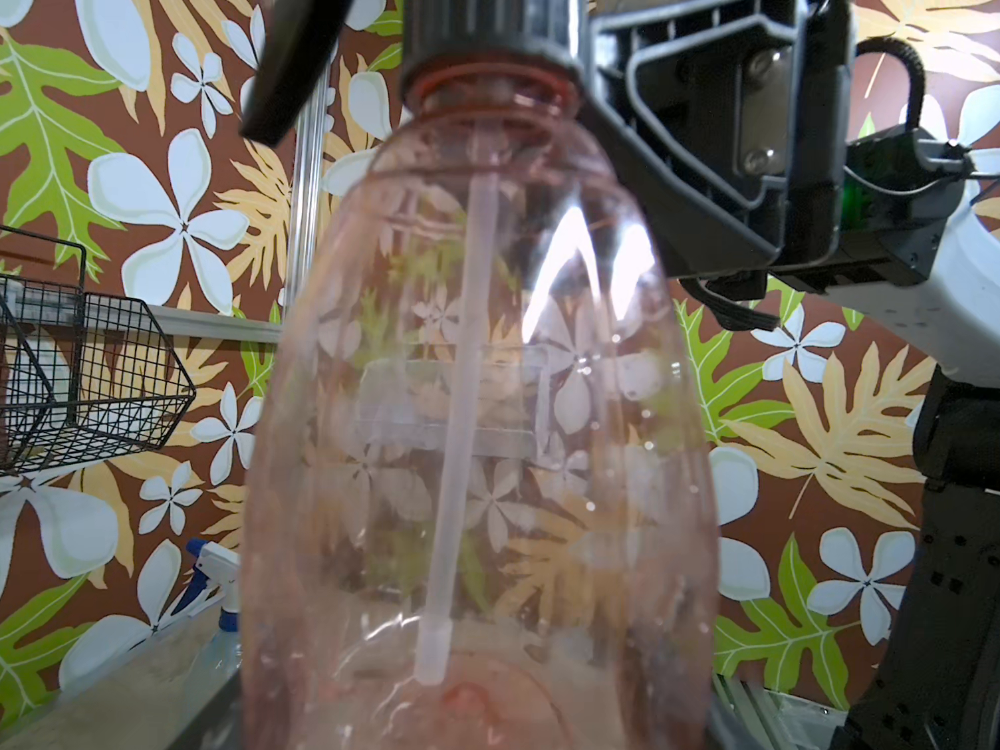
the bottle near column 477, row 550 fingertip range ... 4.0 centimetres
